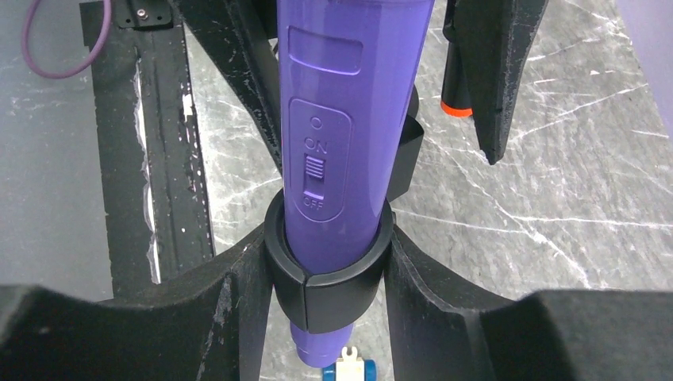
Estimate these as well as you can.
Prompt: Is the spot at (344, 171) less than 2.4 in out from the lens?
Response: No

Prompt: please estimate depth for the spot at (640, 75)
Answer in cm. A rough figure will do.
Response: Roughly 56 cm from the viewpoint.

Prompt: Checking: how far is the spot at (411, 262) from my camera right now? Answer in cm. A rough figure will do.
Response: It's about 10 cm away.

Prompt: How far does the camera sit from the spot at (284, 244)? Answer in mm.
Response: Approximately 118 mm.

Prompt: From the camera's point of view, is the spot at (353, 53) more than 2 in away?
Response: Yes

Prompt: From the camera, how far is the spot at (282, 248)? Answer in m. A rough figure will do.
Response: Roughly 0.12 m.

